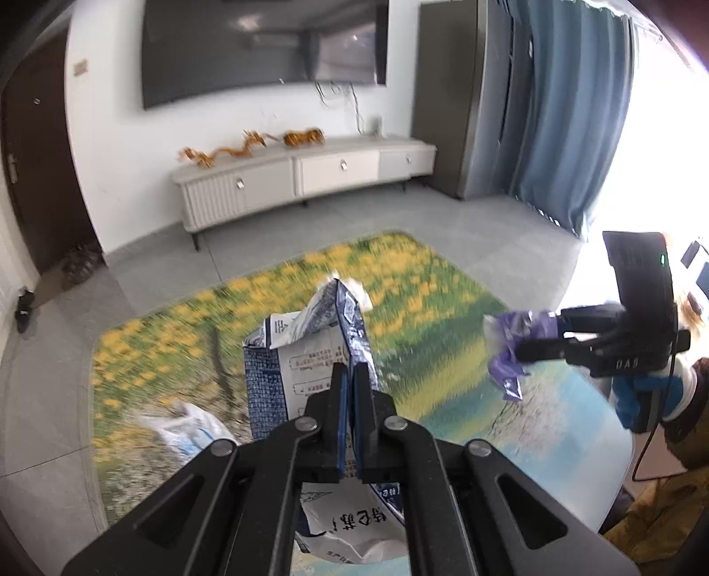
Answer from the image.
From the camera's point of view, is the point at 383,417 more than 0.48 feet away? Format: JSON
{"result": false}
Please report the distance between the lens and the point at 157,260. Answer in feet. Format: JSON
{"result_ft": 4.0}
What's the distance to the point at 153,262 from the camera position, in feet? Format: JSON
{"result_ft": 4.0}
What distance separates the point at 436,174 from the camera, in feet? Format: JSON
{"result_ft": 6.5}
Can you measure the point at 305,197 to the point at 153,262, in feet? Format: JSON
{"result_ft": 3.2}
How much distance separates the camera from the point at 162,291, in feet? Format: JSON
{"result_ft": 3.4}
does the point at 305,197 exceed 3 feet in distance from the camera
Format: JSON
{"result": true}
